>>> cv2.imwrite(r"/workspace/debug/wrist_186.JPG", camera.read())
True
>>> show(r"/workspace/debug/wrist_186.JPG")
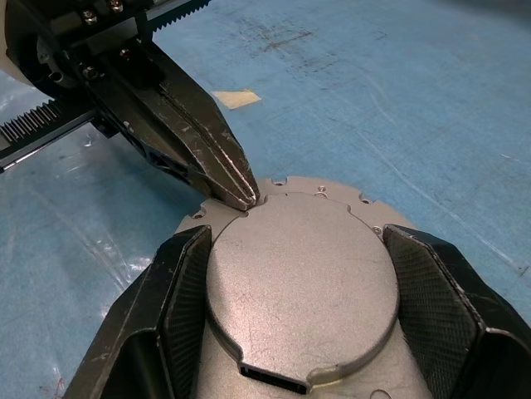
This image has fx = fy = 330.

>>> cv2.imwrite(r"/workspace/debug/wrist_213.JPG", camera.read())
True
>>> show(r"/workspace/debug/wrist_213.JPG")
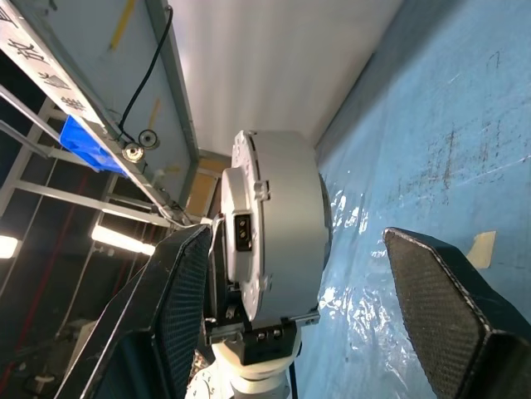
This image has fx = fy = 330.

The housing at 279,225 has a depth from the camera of 11.1 cm.
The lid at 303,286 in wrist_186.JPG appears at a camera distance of 8.7 cm.
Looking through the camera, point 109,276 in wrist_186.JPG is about 13.9 cm away.
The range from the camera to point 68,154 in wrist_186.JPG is 19.4 cm.
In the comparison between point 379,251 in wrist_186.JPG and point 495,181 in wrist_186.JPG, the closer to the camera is point 379,251 in wrist_186.JPG.
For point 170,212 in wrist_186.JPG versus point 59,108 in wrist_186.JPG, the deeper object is point 170,212 in wrist_186.JPG.
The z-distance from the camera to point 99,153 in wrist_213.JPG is 68.1 cm.
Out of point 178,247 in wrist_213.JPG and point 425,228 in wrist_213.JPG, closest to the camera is point 178,247 in wrist_213.JPG.
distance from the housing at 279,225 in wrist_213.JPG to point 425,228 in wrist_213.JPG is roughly 22.9 cm
